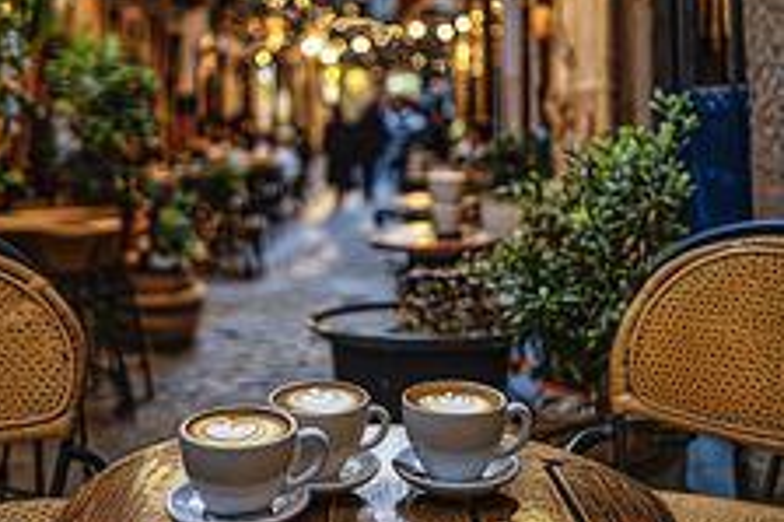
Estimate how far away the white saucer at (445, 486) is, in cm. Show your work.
Edge pixels: (392, 466), (518, 474)
True size ≈ 19.7 cm
Size in the image = √((518 − 392)² + (474 − 466)²) = 126 px
Focal length ≈ 1260 px
Depth = focal length × true size / size in the image = 1260 × 19.7 / 126 = 197.0 cm
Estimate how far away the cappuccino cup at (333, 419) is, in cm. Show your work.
Edge pixels: (278, 387), (338, 476)
True size ≈ 17.7 cm
Size in the image = √((338 − 278)² + (476 − 387)²) = 107 px
Depth = focal length × true size / size in the image = 1260 × 17.7 / 107 = 208.4 cm
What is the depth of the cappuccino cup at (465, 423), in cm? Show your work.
Edge pixels: (403, 423), (530, 423)
True size ≈ 19.7 cm
Size in the image = 530 − 403 = 127 px
Depth = focal length × true size / size in the image = 1260 × 19.7 / 127 = 195.4 cm
